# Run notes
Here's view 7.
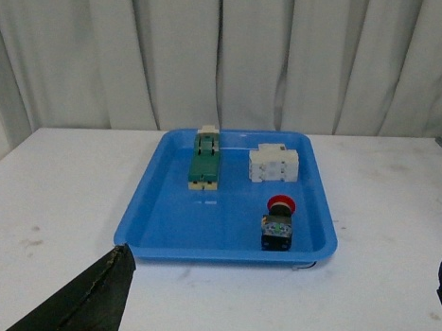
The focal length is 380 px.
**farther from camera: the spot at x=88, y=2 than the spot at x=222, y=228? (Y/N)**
Y

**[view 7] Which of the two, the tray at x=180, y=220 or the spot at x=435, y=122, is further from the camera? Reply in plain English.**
The farther one is the spot at x=435, y=122.

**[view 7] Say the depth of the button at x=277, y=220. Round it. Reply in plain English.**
About 18 inches from the camera.

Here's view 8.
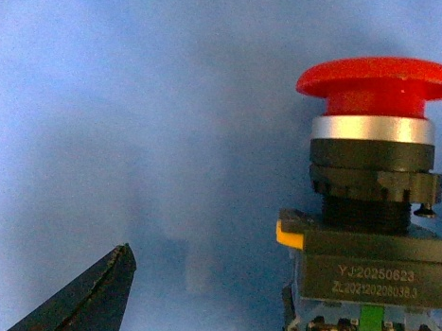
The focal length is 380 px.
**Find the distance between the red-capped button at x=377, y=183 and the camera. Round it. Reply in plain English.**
It's 3 inches away.

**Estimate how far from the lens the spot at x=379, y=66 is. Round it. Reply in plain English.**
Depth: 3 inches.

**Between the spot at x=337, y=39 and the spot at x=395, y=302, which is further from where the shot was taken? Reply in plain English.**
That's the spot at x=337, y=39.

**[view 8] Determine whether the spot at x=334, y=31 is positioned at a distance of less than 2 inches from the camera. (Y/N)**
N

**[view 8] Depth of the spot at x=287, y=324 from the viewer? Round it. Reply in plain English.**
Approximately 3 inches.

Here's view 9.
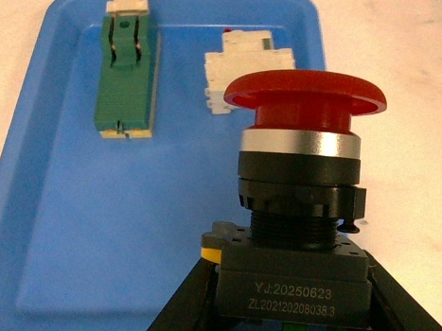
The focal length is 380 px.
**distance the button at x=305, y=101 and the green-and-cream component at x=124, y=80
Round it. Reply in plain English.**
Roughly 11 inches in a straight line.

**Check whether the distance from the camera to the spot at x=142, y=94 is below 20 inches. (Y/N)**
Y

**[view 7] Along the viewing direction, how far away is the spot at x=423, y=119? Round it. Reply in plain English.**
The spot at x=423, y=119 sits about 27 inches away.

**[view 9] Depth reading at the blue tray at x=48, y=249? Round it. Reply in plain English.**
Depth: 12 inches.

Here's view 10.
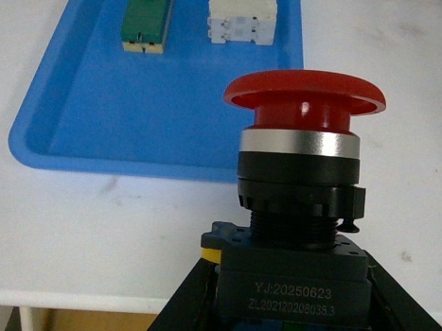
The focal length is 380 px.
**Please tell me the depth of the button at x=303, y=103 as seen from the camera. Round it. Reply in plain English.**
Approximately 3 inches.

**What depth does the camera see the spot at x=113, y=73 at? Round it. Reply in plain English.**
The camera is 17 inches from the spot at x=113, y=73.

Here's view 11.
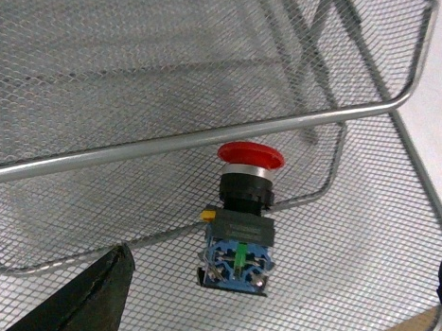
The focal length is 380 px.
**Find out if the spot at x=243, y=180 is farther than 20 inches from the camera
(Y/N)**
N

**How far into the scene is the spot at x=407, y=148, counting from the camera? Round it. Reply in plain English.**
The depth is 8 inches.

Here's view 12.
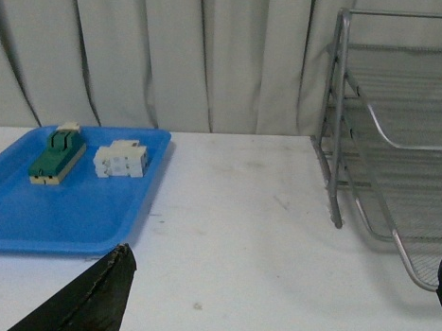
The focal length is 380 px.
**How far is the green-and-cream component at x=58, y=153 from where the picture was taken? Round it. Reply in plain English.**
It's roughly 26 inches from the lens.

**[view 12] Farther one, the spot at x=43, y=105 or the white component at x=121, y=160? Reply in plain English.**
It's the spot at x=43, y=105.

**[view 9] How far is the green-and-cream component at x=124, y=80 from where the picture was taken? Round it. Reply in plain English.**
It's 13 inches away.

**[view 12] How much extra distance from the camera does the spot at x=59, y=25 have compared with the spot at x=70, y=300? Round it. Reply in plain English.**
Around 23 inches deeper.

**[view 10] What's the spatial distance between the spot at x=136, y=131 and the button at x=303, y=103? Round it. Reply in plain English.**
approx 13 inches

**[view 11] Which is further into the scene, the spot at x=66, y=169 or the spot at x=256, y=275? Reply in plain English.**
I think the spot at x=256, y=275.

